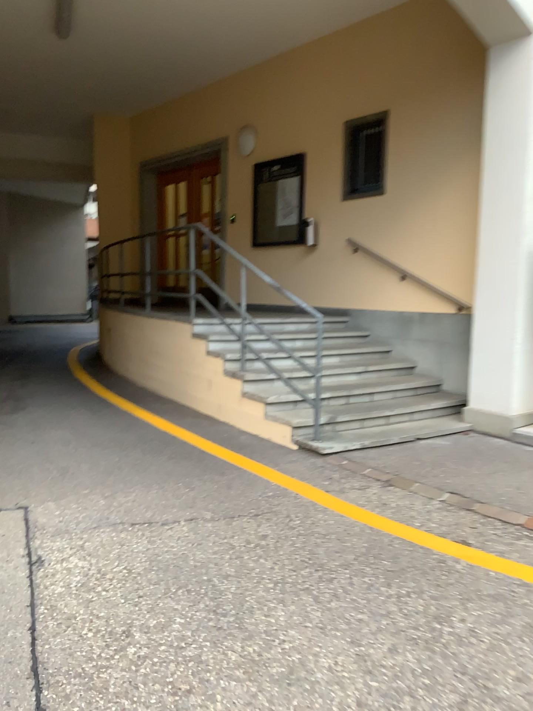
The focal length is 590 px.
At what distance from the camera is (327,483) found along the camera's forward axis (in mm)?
3857

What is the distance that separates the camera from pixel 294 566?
2779mm

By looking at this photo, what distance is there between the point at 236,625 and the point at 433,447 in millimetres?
2717

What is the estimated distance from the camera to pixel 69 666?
2053 mm

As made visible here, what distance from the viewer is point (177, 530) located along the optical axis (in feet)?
10.1

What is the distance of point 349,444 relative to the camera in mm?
4512

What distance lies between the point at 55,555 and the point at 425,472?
2.48 metres

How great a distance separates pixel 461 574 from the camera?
8.99 ft

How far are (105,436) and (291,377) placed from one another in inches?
60.8

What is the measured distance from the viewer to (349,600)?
2514 mm

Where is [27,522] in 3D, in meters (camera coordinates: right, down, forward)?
(-1.23, 0.90, 3.05)

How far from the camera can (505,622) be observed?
7.84ft

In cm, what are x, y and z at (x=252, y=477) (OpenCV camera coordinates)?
(-8, 86, 389)

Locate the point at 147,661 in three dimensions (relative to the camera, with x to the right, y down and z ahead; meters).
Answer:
(-0.42, 1.11, 2.09)

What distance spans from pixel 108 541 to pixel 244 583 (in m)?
0.75

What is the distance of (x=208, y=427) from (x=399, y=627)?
9.20 feet

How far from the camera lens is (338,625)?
2.34 metres
